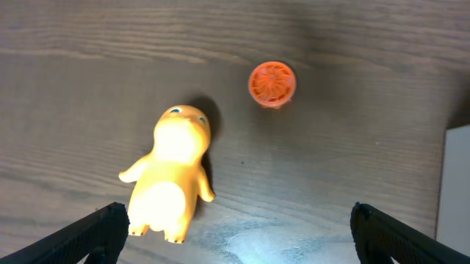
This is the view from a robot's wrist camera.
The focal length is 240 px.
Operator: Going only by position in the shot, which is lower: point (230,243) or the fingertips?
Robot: point (230,243)
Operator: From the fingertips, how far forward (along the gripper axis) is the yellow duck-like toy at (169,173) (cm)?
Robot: about 12.2 cm
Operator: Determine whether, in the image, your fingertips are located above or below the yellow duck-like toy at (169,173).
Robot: below
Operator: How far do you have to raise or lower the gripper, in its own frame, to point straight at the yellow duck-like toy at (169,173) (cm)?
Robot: 6.7 cm down
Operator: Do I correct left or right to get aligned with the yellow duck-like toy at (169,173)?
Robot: left
